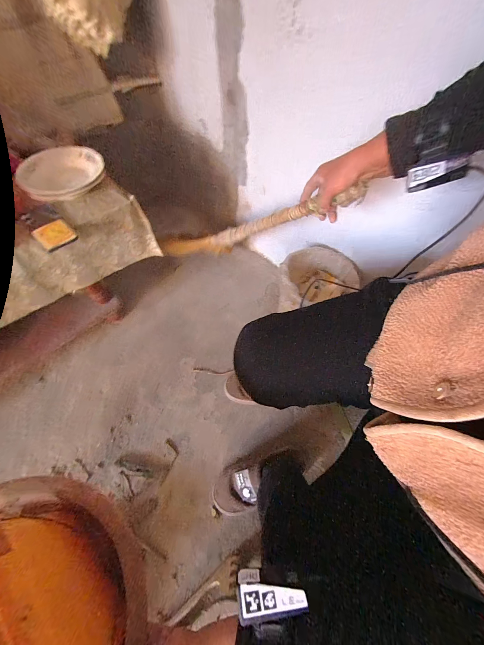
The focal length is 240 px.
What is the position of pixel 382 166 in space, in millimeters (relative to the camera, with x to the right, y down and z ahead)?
(225, -248, 388)

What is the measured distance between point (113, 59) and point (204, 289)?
39.40 inches

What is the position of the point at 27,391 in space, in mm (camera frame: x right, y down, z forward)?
(-774, 251, 879)

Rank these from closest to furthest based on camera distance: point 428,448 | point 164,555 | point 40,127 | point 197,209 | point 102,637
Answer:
1. point 428,448
2. point 102,637
3. point 164,555
4. point 40,127
5. point 197,209

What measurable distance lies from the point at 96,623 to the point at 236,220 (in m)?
1.262

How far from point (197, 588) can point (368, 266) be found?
1007 millimetres

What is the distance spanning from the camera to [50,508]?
0.379 meters

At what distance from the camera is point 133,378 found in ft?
2.926

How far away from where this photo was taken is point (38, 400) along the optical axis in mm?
869

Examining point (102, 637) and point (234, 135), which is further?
point (234, 135)

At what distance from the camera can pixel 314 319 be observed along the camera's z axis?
1.561 feet

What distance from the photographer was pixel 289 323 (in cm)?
48.2

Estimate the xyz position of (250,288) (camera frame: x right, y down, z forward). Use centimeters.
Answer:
(3.7, -15.6, 111.0)

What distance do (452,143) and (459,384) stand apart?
333mm

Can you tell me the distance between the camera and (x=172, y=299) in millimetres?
1055

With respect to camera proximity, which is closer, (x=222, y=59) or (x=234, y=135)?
(x=222, y=59)

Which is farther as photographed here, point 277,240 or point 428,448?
point 277,240

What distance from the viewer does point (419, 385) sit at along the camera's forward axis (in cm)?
22.9

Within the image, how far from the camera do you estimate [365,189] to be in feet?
1.414

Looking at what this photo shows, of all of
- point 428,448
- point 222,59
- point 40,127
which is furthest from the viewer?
point 40,127

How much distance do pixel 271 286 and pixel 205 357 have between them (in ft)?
1.438

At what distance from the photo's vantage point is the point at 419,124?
332 millimetres

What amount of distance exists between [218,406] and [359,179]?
2.356 feet
